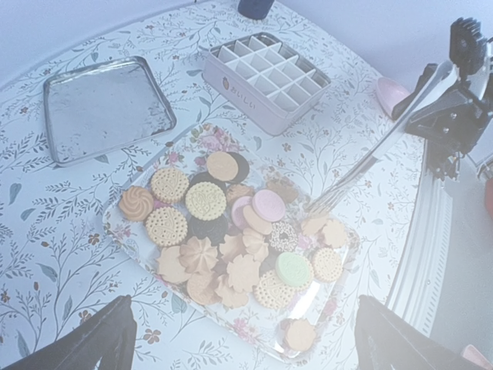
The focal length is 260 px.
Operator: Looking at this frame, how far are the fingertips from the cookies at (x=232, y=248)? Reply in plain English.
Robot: That's about 19.6 centimetres.
